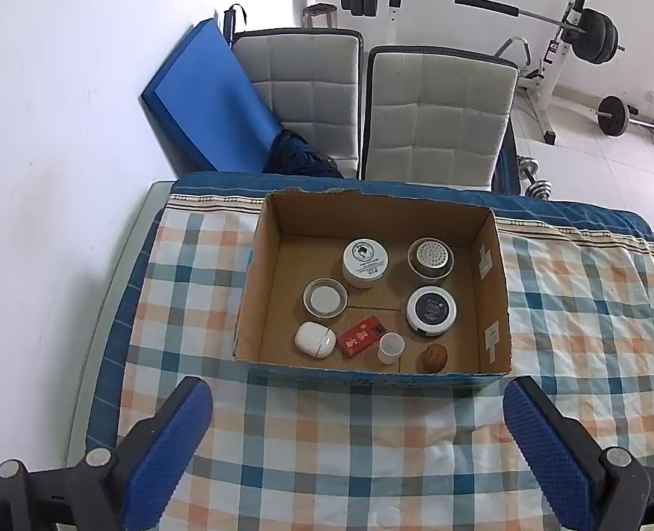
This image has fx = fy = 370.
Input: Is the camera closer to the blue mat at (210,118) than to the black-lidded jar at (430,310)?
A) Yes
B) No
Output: B)
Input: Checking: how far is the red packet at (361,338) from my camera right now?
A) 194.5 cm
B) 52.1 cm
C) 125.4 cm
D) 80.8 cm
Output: B)
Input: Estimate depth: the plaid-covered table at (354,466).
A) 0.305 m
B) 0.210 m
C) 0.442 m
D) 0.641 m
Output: C)
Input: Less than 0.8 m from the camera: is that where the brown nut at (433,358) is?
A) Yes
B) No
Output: A)
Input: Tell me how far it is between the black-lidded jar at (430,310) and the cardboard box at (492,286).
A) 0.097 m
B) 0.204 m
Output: A)
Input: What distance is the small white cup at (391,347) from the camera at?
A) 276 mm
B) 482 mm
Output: B)
